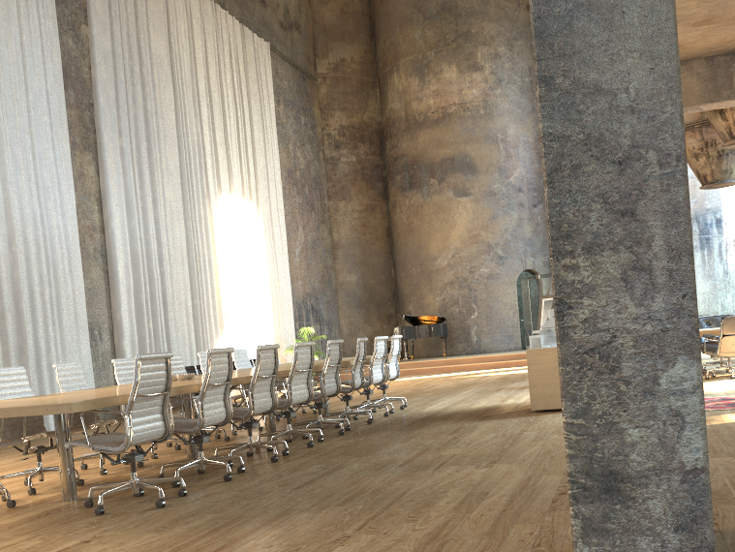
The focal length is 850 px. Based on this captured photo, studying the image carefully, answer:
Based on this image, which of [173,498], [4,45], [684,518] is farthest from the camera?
[4,45]

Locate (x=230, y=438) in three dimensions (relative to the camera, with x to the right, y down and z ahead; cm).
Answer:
(-158, 187, 969)

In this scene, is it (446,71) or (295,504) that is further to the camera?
(446,71)

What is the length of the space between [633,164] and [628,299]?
433 millimetres

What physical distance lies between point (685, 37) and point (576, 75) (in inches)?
282

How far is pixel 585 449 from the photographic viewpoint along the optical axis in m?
2.78

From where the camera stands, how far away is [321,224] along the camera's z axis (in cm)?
2500

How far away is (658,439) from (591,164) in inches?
36.2

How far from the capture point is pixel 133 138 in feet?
51.1

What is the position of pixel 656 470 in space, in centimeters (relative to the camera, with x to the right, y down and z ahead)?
(94, 63, 271)

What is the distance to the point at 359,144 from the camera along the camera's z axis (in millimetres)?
26412

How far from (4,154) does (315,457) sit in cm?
744

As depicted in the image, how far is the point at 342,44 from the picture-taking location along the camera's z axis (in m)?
26.5

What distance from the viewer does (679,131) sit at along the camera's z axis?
2.75m

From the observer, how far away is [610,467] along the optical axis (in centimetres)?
275

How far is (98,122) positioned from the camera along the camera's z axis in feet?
48.3

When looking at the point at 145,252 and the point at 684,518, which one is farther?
the point at 145,252

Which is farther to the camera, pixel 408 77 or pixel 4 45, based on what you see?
pixel 408 77

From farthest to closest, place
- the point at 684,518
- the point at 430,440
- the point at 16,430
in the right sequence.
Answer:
the point at 430,440 > the point at 16,430 > the point at 684,518

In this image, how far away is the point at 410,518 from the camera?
4464 mm

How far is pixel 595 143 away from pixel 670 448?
3.34 ft

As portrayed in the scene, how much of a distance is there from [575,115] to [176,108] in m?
15.3

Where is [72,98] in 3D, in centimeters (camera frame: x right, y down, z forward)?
(-479, -285, 1426)
